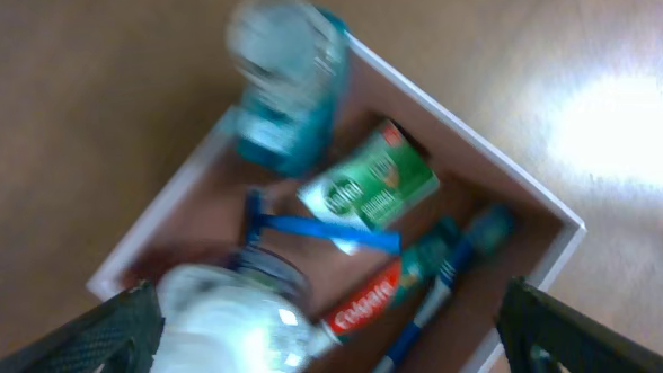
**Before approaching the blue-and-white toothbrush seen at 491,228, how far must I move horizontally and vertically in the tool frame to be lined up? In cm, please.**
11.7 centimetres right and 8.5 centimetres down

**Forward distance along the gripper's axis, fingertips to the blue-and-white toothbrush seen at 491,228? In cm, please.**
15.3 centimetres

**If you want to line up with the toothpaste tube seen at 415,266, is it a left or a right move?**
Right

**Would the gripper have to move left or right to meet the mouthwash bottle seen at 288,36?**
Left

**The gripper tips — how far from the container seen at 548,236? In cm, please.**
18.0 centimetres

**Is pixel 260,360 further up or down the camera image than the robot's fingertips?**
Down

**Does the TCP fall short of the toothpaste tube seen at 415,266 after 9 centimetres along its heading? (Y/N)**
Y

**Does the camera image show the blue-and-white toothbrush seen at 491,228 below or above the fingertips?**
Above

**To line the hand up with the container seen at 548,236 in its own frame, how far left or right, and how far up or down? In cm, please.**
13.1 centimetres right and 5.9 centimetres down

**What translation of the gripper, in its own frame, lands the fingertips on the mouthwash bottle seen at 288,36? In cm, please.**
1.3 centimetres left, 6.0 centimetres up and 5.0 centimetres forward

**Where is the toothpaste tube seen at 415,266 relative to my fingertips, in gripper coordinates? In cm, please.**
6.2 centimetres right, 11.2 centimetres down and 14.3 centimetres forward

